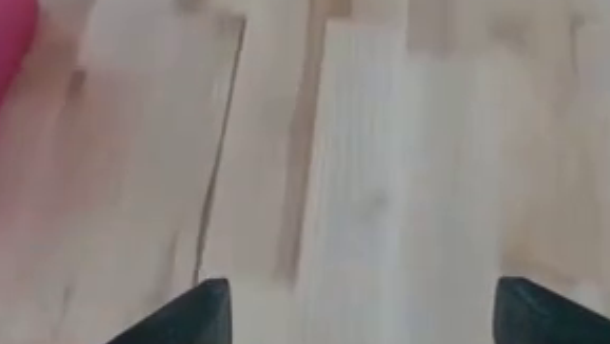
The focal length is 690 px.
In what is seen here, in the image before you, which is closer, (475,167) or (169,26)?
(475,167)

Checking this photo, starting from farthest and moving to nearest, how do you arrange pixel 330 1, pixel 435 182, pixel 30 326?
pixel 330 1 → pixel 435 182 → pixel 30 326

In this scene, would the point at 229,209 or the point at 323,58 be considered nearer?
the point at 229,209

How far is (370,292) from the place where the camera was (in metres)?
0.295

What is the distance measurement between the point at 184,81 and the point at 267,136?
5.6cm

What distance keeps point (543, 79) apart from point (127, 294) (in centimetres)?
23.0

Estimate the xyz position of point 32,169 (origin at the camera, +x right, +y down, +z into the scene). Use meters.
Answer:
(-0.132, -0.001, 0.331)

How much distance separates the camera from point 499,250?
0.304 metres

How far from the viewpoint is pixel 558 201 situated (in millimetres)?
316

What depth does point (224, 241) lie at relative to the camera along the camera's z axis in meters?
0.309

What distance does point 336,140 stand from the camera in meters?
0.335

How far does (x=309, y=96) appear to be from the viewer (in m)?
0.349

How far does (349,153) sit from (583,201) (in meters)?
0.111

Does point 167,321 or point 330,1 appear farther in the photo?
point 330,1

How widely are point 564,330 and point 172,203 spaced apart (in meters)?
0.253

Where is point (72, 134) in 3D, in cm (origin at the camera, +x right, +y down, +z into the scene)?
(-11.6, -1.9, 34.1)

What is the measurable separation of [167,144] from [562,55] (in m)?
0.209

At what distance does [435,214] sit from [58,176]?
0.591 ft

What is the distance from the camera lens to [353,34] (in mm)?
370

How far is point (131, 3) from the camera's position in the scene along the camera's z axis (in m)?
0.386

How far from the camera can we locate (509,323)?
0.101 metres

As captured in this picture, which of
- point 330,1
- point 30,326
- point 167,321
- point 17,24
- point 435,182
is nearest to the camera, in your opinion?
point 167,321

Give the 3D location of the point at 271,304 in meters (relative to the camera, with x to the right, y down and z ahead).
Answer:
(-0.015, 0.057, 0.293)
